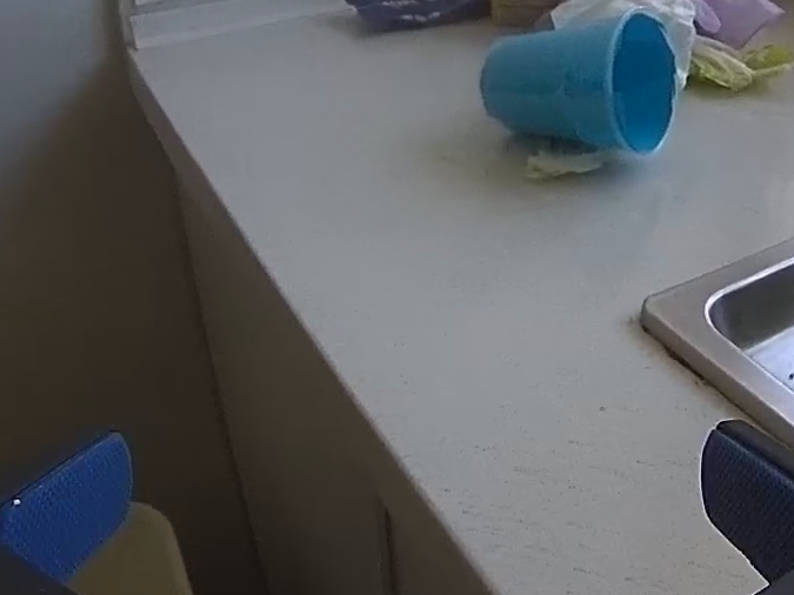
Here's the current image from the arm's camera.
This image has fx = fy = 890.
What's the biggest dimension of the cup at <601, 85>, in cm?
9.6 centimeters
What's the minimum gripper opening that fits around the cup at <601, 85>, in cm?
5.7 centimeters
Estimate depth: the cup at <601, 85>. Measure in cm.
38.9 centimeters
